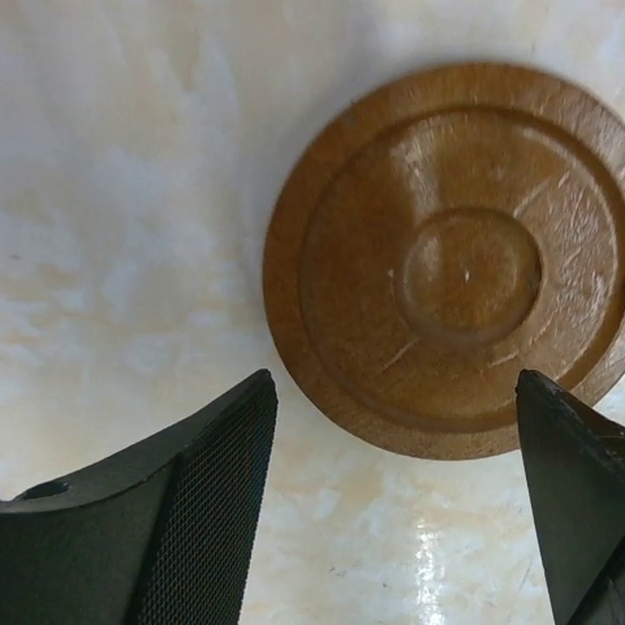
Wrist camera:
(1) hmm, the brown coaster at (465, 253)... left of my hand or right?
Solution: right
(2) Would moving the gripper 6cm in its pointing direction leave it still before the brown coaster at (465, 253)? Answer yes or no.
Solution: no
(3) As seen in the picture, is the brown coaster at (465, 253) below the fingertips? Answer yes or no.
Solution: no
